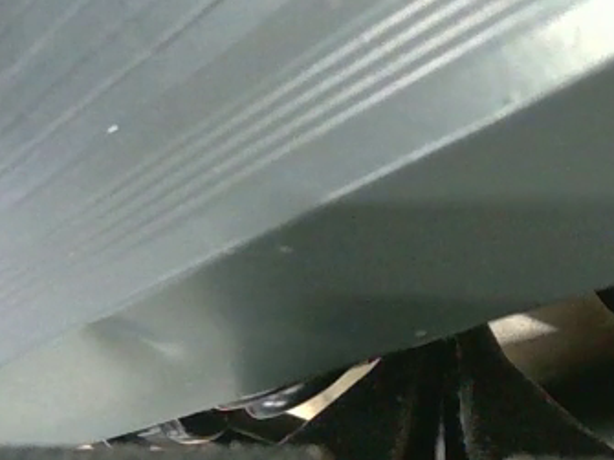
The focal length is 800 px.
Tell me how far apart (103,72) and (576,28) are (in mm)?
30

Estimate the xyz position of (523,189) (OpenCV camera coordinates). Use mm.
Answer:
(11, -2, 40)

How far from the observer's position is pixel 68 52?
5.2cm

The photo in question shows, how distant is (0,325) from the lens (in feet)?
0.240

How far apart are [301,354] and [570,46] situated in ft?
0.114

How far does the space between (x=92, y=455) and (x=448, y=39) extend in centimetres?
2.4

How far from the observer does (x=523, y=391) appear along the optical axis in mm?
93

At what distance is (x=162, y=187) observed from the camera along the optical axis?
0.051m

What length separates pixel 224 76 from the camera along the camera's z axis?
0.045 meters

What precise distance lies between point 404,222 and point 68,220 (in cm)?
2.6

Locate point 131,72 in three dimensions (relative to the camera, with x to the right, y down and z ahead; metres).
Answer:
(-0.010, -0.009, 0.049)

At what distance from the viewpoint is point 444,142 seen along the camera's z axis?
1.50 inches

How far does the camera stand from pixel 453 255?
0.046 m

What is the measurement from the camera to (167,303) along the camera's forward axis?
0.185 ft

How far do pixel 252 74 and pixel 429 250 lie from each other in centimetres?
1.4

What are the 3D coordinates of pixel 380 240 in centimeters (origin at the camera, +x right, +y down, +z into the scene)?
(0.4, 0.1, 4.6)

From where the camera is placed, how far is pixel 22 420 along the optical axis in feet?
0.270

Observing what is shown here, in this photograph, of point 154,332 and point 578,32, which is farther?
point 154,332

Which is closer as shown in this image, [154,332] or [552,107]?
[552,107]
